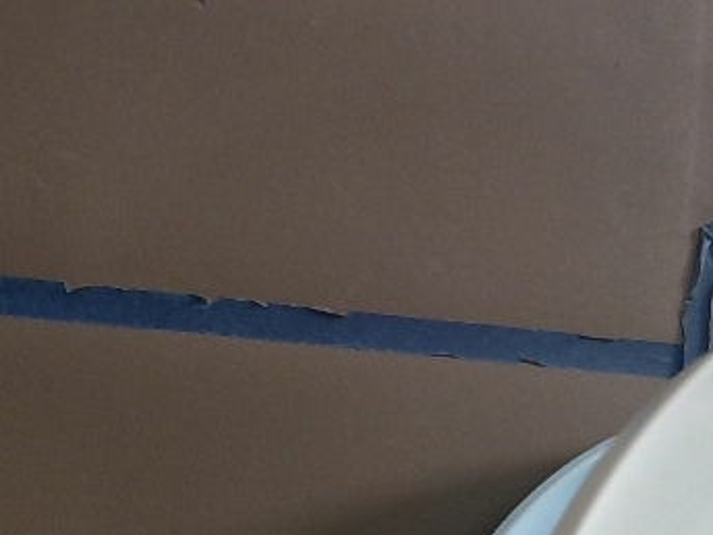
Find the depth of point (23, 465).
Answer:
About 23.4 centimeters.
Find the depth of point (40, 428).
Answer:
About 23.5 centimeters.
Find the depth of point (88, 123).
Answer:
About 24.6 centimeters.
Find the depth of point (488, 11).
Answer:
About 26.3 centimeters.
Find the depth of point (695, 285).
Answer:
About 26.0 centimeters.
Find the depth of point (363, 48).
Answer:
About 25.7 centimeters.
